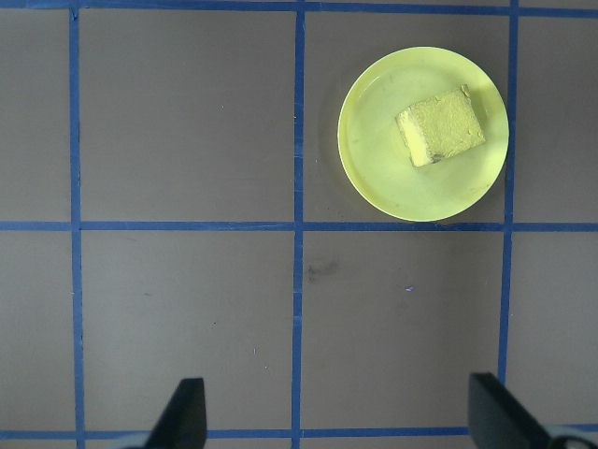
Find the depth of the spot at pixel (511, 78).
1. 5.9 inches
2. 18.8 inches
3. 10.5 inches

2.

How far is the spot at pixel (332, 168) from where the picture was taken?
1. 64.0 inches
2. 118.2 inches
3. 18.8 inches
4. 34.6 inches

3.

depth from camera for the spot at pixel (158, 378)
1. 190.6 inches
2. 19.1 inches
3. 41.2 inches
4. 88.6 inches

2.

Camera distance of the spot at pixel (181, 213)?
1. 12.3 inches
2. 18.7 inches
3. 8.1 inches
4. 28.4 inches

2.

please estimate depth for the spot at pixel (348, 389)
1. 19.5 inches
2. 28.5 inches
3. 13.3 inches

1.

